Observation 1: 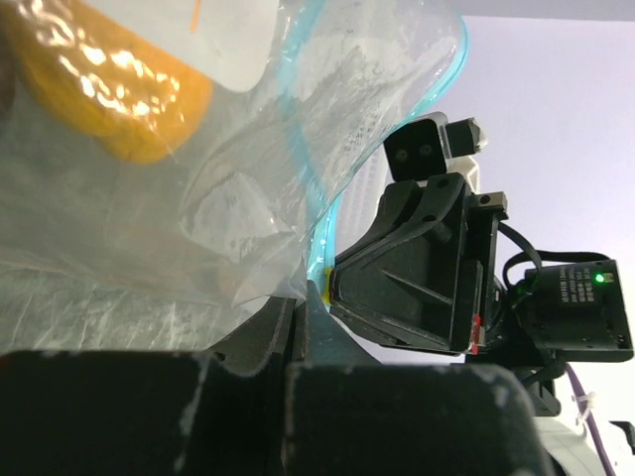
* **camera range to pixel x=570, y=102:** 75.1cm
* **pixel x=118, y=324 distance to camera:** 25.2cm
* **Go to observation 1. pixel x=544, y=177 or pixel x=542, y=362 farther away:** Pixel x=544, y=177
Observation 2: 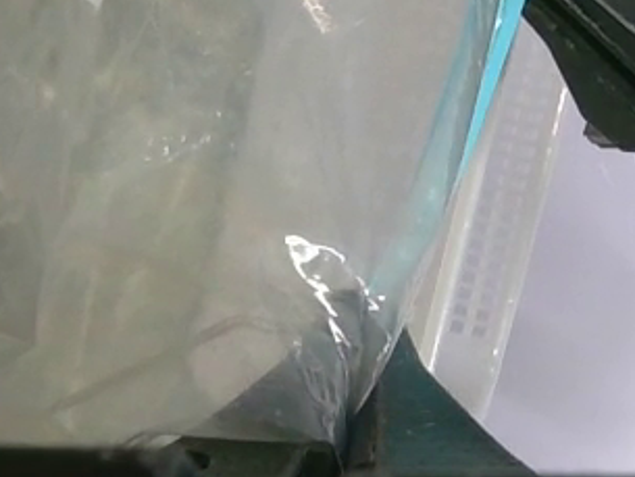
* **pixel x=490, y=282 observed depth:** 48.4cm
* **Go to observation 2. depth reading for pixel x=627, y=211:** 73.6cm
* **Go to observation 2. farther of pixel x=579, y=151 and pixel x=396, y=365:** Pixel x=579, y=151
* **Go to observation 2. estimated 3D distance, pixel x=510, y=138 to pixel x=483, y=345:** 12.5cm
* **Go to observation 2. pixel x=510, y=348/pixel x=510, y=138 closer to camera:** Pixel x=510, y=138
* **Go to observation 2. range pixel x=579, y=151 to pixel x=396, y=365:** 69.1cm
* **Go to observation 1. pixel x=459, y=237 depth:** 21.0cm
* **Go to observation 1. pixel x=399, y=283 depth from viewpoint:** 18.1cm
